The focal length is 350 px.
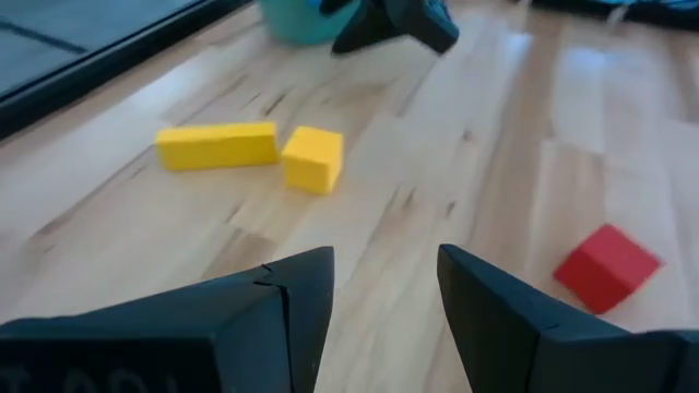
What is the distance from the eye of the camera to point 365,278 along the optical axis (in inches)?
7.61

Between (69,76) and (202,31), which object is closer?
(69,76)

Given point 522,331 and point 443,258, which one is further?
point 443,258

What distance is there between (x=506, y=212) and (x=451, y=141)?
7.3 centimetres

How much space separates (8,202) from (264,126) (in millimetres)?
164

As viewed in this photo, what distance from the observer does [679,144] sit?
0.924ft

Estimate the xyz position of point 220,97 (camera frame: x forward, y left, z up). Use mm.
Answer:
(297, 112, 86)

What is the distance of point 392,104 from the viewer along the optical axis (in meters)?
0.30

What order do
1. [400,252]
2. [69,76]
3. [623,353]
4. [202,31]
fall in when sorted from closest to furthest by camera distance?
[623,353] → [400,252] → [69,76] → [202,31]

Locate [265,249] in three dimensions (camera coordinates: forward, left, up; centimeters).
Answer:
(20.3, 5.0, -2.8)

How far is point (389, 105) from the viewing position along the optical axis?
299 mm

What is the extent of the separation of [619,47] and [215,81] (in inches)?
17.00

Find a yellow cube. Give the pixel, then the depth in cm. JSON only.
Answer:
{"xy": [314, 158], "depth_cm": 21.0}

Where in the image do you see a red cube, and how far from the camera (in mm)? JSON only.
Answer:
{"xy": [604, 265], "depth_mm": 171}

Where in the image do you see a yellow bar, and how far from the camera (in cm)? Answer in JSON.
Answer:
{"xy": [216, 144], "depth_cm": 23.0}

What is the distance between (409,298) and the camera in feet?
0.61

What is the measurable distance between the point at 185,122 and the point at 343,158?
129 mm

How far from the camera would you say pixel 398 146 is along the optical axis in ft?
0.87

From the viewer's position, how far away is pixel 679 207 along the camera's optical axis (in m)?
0.24

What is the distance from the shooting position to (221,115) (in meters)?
0.28
